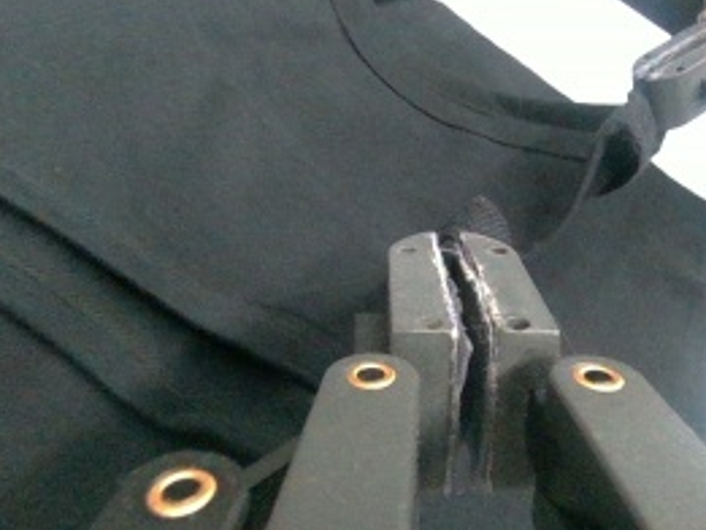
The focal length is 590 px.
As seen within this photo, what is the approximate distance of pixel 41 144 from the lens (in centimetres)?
18.9

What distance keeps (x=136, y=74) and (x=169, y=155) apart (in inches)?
1.64

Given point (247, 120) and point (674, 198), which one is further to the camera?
point (674, 198)

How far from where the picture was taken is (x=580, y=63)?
0.378 metres

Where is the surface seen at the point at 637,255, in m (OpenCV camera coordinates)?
(0.131, -0.004, 0.261)

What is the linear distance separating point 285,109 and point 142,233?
0.086m

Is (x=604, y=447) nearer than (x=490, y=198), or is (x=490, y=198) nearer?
(x=604, y=447)

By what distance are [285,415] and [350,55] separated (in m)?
0.183

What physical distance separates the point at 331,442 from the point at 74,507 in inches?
3.89

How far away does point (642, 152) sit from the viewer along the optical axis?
0.205 meters

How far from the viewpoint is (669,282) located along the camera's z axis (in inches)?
10.14

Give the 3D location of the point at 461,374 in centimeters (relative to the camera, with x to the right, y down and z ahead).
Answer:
(1.5, 1.5, 8.1)

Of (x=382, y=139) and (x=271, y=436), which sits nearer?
(x=271, y=436)

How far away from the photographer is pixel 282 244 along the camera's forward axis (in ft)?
0.648

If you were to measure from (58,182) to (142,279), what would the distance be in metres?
0.043

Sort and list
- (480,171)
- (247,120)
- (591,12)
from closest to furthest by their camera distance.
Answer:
(247,120) → (480,171) → (591,12)

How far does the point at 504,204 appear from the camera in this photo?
0.250m

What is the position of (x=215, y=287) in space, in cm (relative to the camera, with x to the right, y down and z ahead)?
(-4.1, 0.7, 17.8)

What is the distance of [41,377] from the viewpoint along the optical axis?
0.147 meters

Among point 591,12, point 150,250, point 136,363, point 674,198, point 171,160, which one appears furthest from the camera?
point 591,12

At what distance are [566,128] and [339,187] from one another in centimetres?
15.1

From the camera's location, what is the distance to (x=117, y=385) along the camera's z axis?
5.94 inches

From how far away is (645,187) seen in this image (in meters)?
0.301
